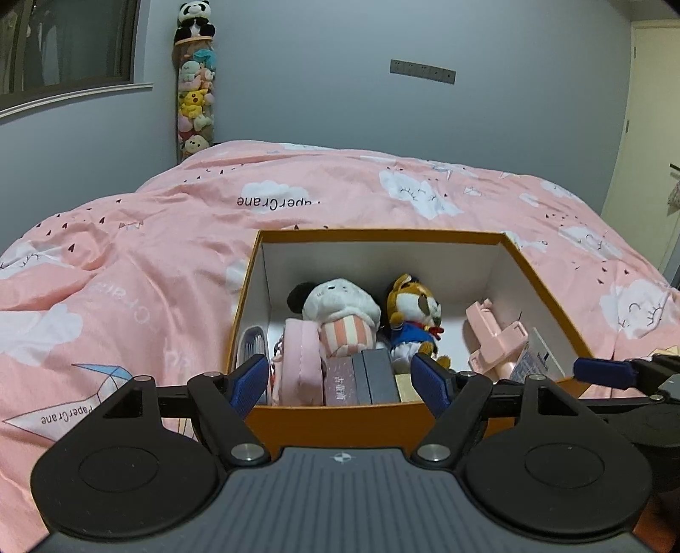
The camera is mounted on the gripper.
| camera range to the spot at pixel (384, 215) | 62.3 centimeters |
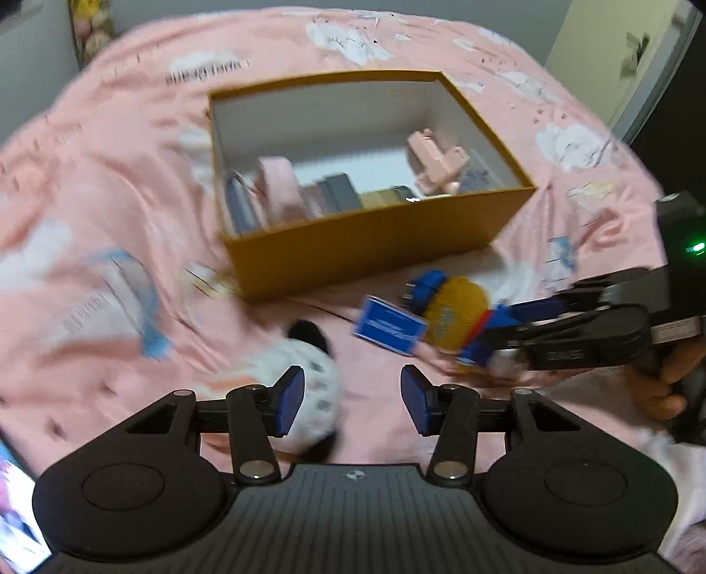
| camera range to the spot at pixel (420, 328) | 29.3 centimeters |
